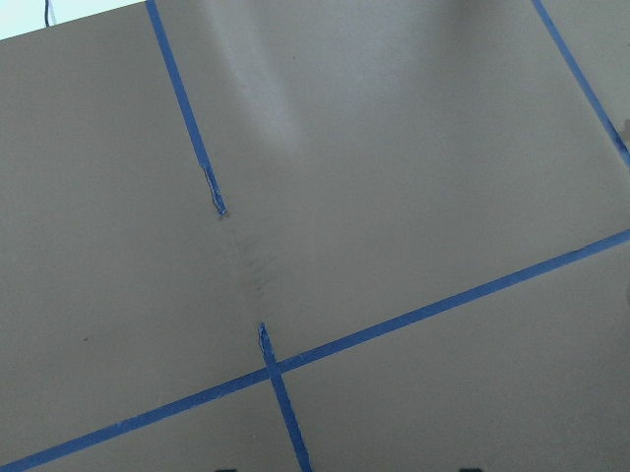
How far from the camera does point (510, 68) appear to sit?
0.479 m

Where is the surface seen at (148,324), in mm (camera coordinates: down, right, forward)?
(75, -147, 403)

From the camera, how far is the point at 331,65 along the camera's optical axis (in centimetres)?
47.3

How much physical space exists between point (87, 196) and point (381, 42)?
1.091ft

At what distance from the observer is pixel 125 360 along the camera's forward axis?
395 mm

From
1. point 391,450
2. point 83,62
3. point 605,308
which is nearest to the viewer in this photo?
point 391,450

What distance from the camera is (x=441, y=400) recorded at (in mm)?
398

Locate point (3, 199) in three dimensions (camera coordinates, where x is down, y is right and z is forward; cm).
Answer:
(-3.7, -29.0, 42.5)

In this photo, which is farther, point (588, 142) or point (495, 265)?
point (588, 142)

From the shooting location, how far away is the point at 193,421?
386 mm

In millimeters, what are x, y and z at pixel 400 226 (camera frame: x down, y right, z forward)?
(-11, 80, 434)

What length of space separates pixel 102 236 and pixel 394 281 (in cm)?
27.1

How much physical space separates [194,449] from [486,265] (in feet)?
1.000

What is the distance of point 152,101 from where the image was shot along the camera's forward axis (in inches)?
17.90

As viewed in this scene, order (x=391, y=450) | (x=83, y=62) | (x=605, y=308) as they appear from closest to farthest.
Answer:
1. (x=391, y=450)
2. (x=605, y=308)
3. (x=83, y=62)

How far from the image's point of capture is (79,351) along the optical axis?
0.395 m

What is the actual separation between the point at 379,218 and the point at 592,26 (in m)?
0.324

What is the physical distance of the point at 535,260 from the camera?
0.432 m

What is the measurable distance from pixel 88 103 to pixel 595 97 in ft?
1.689

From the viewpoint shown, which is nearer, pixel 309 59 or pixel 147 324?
pixel 147 324

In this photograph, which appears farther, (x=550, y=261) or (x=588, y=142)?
(x=588, y=142)

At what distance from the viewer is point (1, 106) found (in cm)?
44.7

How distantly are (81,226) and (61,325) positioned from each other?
0.090 m
